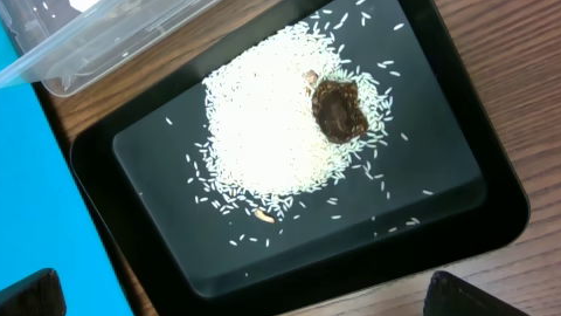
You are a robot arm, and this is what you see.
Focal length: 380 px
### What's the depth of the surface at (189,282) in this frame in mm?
333

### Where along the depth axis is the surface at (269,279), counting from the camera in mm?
316

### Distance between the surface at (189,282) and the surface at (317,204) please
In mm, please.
139

